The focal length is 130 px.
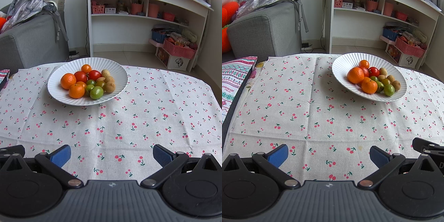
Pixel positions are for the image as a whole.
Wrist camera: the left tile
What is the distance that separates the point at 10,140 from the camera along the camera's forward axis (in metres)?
0.235

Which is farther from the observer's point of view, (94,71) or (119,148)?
(94,71)

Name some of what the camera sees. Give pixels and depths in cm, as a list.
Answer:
- cherry-print tablecloth (146, 119): 28.3 cm
- white ribbed plate (56, 92): 28.7 cm

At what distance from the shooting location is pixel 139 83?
36.8 centimetres

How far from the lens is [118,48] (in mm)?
1280

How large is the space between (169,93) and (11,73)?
0.635 meters

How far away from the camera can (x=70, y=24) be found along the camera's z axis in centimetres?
97.0

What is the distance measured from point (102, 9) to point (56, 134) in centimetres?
106.9

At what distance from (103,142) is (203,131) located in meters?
0.247

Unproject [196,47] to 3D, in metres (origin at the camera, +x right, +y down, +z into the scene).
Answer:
(0.777, -0.598, 0.863)

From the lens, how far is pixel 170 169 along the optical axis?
6.4 centimetres

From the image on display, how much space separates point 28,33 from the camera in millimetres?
399

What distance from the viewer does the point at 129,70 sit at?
411 mm

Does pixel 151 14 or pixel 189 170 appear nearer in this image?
pixel 189 170

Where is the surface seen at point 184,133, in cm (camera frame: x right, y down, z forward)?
(16.9, 5.0, 25.5)

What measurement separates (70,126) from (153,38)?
52.18 inches

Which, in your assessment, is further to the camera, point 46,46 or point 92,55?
point 92,55

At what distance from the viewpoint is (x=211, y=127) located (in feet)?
0.863
